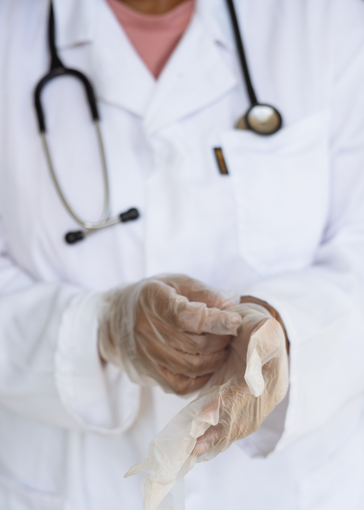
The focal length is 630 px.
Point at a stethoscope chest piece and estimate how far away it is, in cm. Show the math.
Pixel: (261, 120)
Edges: (237, 121), (281, 119)
Apparent size = sqrt((281 - 237)**2 + (121 - 119)**2) = 44 px
Actual size ~ 4.6 cm
Depth = focal length * actual size / apparent size = 630 * 4.6 / 44 = 65.9 cm
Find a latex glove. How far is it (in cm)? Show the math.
Pixel: (168, 331)
Edges: (100, 331), (236, 332)
Apparent size = sqrt((236 - 100)**2 + (332 - 331)**2) = 136 px
Actual size ~ 11.5 cm
Depth = focal length * actual size / apparent size = 630 * 11.5 / 136 = 53.3 cm
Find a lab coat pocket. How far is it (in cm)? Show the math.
Pixel: (280, 192)
Edges: (274, 273), (284, 128)
Apparent size = sqrt((284 - 274)**2 + (273 - 128)**2) = 145 px
Actual size ~ 15.3 cm
Depth = focal length * actual size / apparent size = 630 * 15.3 / 145 = 66.5 cm
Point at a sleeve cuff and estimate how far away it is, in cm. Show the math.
Pixel: (89, 375)
Edges: (70, 300), (111, 434)
Apparent size = sqrt((111 - 70)**2 + (434 - 300)**2) = 140 px
Actual size ~ 13.4 cm
Depth = focal length * actual size / apparent size = 630 * 13.4 / 140 = 60.3 cm
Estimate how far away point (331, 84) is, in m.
0.676
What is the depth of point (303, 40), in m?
0.690
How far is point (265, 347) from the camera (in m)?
0.453
